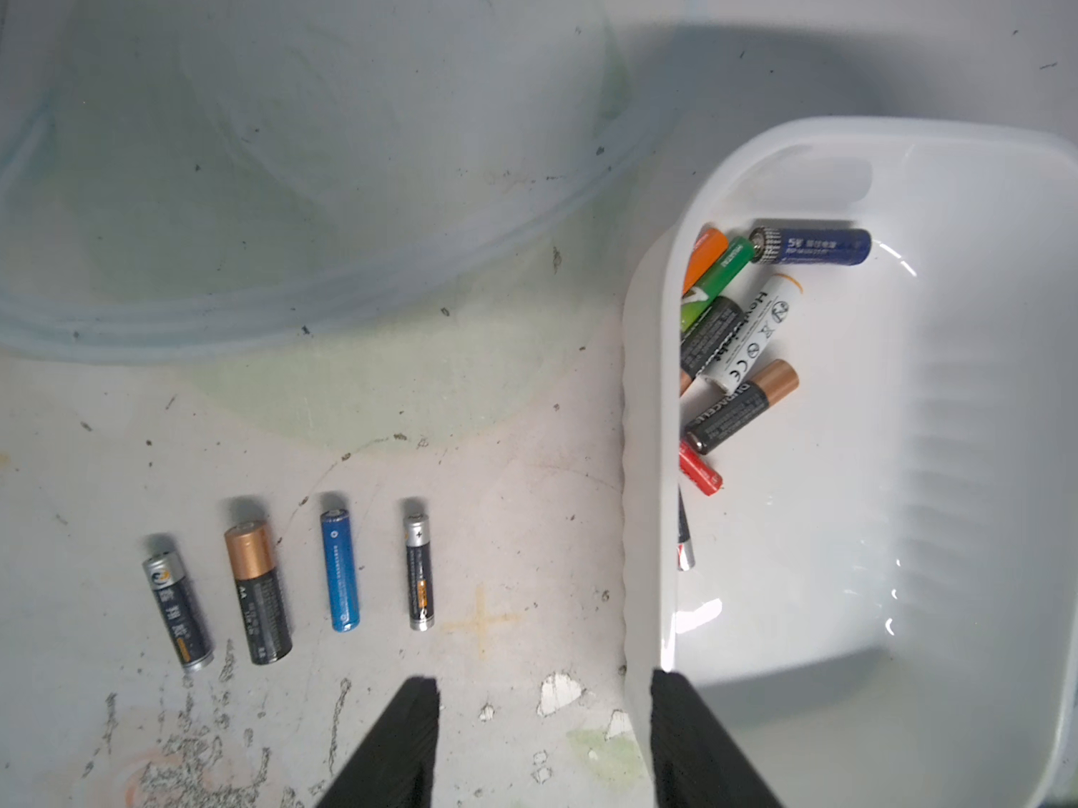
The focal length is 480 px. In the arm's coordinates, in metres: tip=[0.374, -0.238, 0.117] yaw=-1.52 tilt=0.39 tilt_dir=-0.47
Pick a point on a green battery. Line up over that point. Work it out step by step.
Green battery: pixel (737, 255)
Going straight down, the gripper lands at: (496, 496)
Error right in the image ≈ 0.094 m
Error up in the image ≈ 0.090 m
Image right, in the arm's axes = (cos(yaw), sin(yaw)) = (cos(-1.52), sin(-1.52)) = (0.051, -0.999)
Image up, in the arm's axes = (-sin(yaw), cos(yaw)) = (0.999, 0.051)
Move = error right · image right + error up · image up = 0.094 · (0.051, -0.999) + 0.090 · (0.999, 0.051) = (0.095, -0.089) m
Target = tip + move = (0.374, -0.238) + (0.095, -0.089) = (0.469, -0.327) m
Length of the move = √(0.095² + (-0.089)²) = 0.130 m
Lined up already (within 0.02 m)? 0.130 ≥ 0.02, so no
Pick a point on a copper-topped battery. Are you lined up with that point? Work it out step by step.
Copper-topped battery: pixel (246, 538)
Going straight down, the gripper lands at: (496, 496)
Error right in the image ≈ -0.088 m
Error up in the image ≈ -0.005 m
Image right, in the arm's axes = (cos(yaw), sin(yaw)) = (cos(-1.52), sin(-1.52)) = (0.051, -0.999)
Image up, in the arm's axes = (-sin(yaw), cos(yaw)) = (0.999, 0.051)
Move = error right · image right + error up · image up = -0.088 · (0.051, -0.999) + (-0.005) · (0.999, 0.051) = (-0.009, 0.088) m
Target = tip + move = (0.374, -0.238) + (-0.009, 0.088) = (0.365, -0.150) m
Length of the move = √((-0.009)² + 0.088²) = 0.088 m
Lined up (within 0.02 m)? 0.088 ≥ 0.02, so no
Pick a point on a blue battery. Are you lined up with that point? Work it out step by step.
Blue battery: pixel (341, 577)
Going straight down, the gripper lands at: (496, 496)
Error right in the image ≈ -0.058 m
Error up in the image ≈ -0.023 m
Image right, in the arm's axes = (cos(yaw), sin(yaw)) = (cos(-1.52), sin(-1.52)) = (0.051, -0.999)
Image up, in the arm's axes = (-sin(yaw), cos(yaw)) = (0.999, 0.051)
Move = error right · image right + error up · image up = -0.058 · (0.051, -0.999) + (-0.023) · (0.999, 0.051) = (-0.026, 0.057) m
Target = tip + move = (0.374, -0.238) + (-0.026, 0.057) = (0.348, -0.181) m
Length of the move = √((-0.026)² + 0.057²) = 0.063 m
Lined up (within 0.02 m)? 0.063 ≥ 0.02, so no
